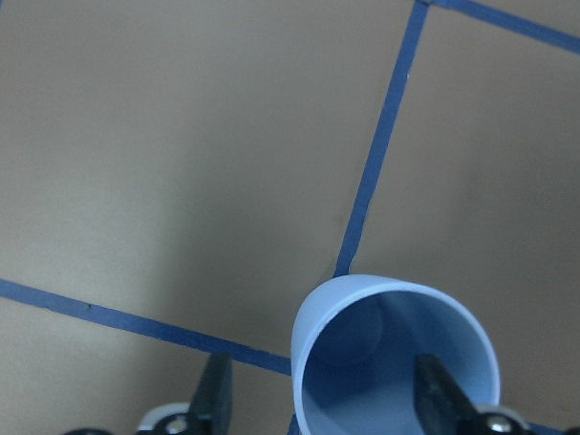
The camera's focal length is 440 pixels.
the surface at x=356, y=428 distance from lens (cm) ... 20.7
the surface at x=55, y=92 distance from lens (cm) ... 25.9
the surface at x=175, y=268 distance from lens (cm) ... 26.4
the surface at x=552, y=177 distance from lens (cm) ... 27.8
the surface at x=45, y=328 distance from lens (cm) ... 25.9
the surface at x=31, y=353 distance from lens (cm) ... 25.8
